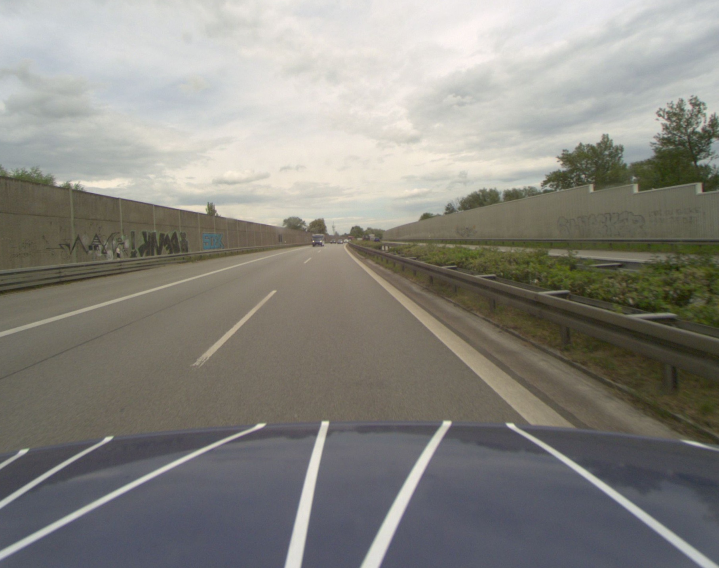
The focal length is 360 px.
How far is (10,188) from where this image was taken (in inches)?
484

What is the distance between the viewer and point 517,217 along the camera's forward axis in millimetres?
37475

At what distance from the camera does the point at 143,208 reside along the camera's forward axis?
2183 cm

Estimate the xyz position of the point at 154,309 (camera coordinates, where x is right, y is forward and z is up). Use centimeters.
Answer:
(-516, 866, -63)

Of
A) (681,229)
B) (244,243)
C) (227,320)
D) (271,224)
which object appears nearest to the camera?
(227,320)

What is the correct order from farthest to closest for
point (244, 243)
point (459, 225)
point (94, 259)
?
point (459, 225) > point (244, 243) > point (94, 259)

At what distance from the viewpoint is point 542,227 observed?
110 ft

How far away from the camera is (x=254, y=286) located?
12429 millimetres

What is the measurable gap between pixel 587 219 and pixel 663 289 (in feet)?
87.8

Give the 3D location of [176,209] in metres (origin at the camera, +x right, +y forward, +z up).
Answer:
(-14.49, 26.50, 5.83)

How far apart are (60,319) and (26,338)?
5.20ft

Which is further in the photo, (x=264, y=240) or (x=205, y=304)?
(x=264, y=240)

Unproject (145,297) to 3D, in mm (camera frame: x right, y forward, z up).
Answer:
(-6574, 10512, -389)

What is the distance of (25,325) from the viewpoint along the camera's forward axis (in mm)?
7096

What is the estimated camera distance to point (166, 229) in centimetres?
2499

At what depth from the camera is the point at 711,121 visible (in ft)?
150

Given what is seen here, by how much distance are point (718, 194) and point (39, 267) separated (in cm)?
3125

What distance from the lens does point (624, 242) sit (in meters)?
22.4

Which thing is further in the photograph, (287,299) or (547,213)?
(547,213)

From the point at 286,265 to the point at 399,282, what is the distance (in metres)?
10.7

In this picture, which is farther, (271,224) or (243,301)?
(271,224)

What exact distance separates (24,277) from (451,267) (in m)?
13.7

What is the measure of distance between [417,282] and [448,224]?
4876 cm
